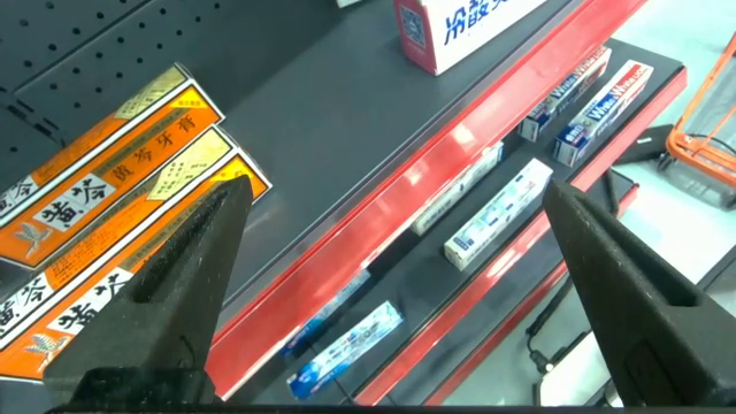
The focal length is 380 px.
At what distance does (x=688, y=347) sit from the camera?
0.225 feet

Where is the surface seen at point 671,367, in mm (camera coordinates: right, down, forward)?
(58, 31, 72)

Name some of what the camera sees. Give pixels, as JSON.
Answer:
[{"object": "orange wire cart", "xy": [703, 127]}, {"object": "orange boxes", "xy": [104, 219]}]

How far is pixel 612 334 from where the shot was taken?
9.1 centimetres

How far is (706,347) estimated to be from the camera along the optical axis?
2.70 inches

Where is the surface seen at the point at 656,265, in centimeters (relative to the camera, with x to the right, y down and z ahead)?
(6.6, 1.3, 8.6)

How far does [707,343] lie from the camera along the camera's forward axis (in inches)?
2.74

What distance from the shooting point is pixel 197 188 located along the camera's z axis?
0.764 ft

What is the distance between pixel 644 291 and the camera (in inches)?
3.18

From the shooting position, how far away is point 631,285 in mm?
84

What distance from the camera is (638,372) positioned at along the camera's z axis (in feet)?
0.268
